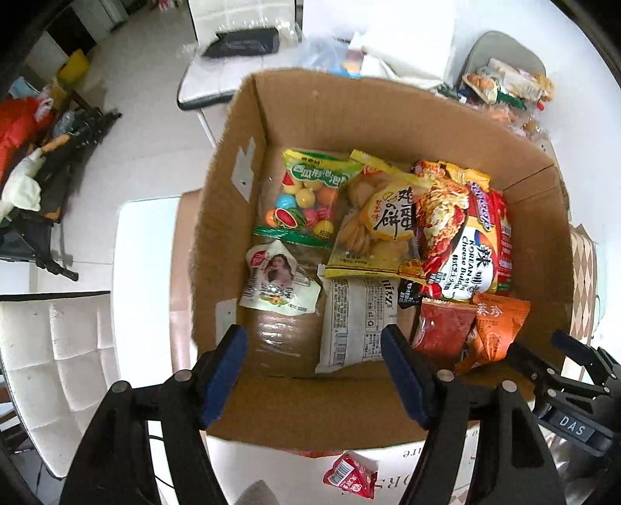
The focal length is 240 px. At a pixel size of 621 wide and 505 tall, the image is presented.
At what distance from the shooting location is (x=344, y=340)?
0.642 ft

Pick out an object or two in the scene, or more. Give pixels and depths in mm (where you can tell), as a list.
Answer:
- small red sachet (353,476)
- white wafer pack (357,319): 199 mm
- Korean cheese noodle pack (466,249): 195 mm
- open cardboard box (349,113): 174 mm
- yellow cracker bag (382,229): 182 mm
- candy-ball bag (307,194): 197 mm

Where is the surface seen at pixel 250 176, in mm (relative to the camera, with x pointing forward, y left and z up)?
(193, 53, 75)

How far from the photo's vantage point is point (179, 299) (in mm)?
224

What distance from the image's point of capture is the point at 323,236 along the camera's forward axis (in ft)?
0.681

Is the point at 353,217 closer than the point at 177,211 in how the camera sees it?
Yes

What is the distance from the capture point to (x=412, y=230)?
177 mm

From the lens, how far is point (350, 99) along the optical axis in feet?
0.514

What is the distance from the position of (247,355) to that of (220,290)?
3.64 inches

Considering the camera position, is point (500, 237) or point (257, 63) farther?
point (257, 63)

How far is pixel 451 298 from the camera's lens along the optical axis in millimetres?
208

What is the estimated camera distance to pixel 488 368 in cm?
19.0

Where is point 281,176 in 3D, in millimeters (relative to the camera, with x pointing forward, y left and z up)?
(229, 31, 88)

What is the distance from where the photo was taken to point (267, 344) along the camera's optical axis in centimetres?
21.6

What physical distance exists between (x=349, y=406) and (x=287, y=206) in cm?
17.2

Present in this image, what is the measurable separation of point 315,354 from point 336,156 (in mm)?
199

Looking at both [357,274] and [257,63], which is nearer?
[357,274]

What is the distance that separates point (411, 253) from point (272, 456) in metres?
0.270
